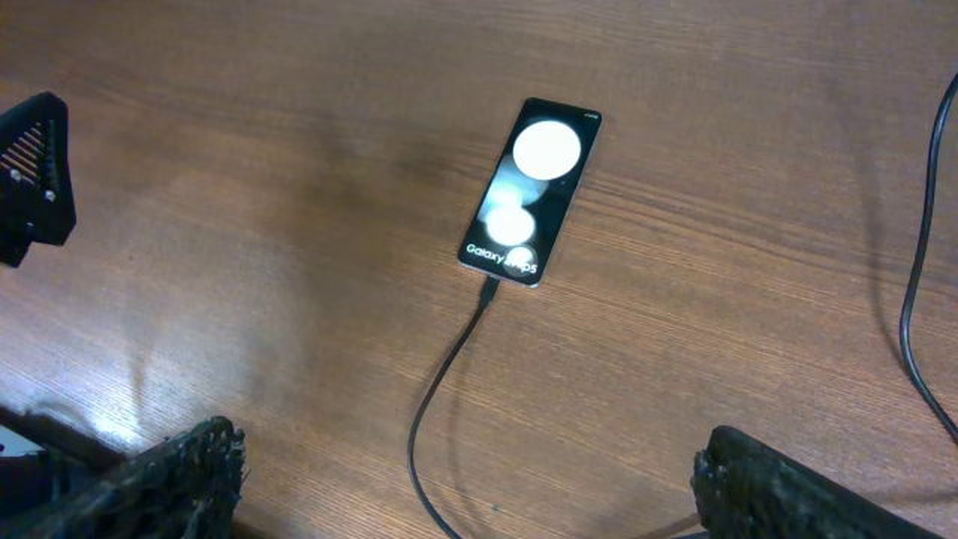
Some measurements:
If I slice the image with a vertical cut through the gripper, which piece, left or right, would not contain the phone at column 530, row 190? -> Left.
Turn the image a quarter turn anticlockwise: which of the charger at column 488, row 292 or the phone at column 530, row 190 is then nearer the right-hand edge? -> The charger.
